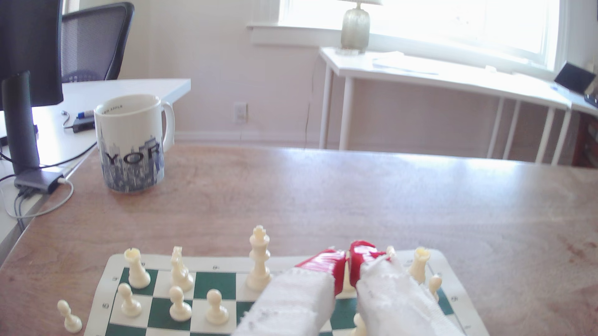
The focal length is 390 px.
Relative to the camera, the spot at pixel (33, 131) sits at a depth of 0.41 meters.
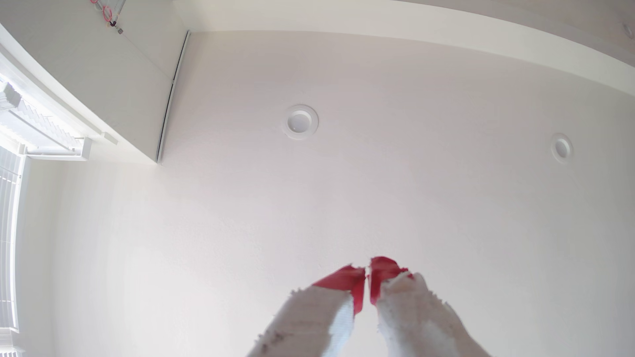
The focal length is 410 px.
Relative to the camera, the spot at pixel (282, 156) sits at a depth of 0.51 meters.
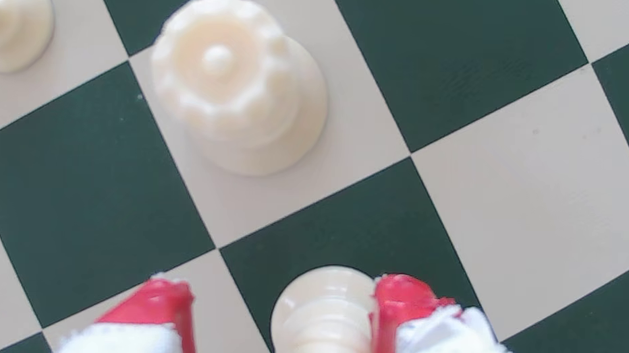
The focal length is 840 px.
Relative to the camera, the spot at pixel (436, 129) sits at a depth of 0.14 meters.
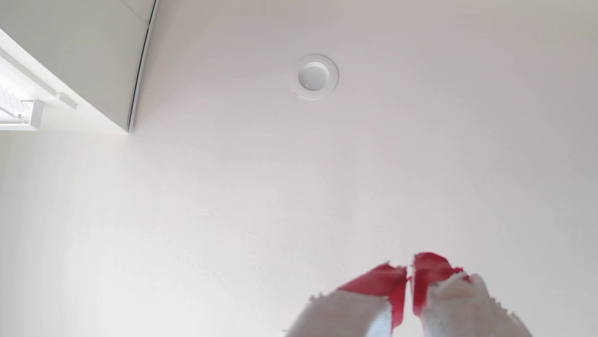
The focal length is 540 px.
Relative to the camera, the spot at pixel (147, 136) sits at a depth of 0.52 meters.
